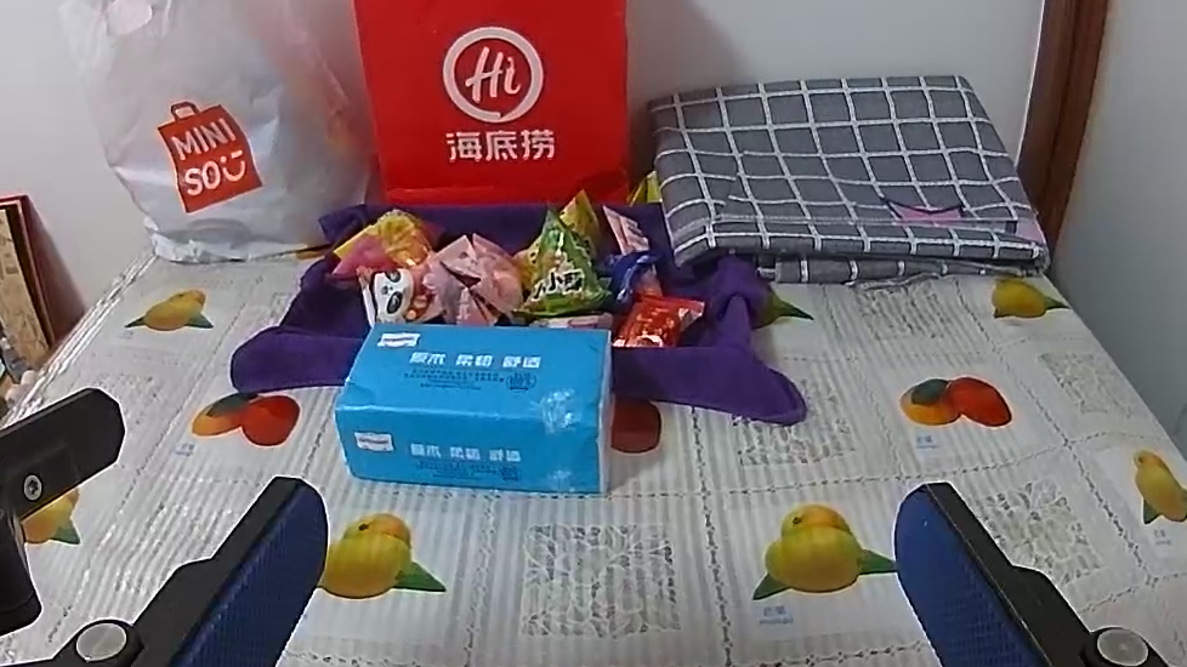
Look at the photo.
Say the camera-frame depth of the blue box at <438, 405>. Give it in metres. Around 0.40 metres.
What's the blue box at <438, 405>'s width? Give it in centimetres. 10 centimetres or so.
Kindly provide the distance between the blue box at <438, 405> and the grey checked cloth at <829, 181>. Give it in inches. The distance is about 16 inches.
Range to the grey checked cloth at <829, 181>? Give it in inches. Approximately 25 inches.
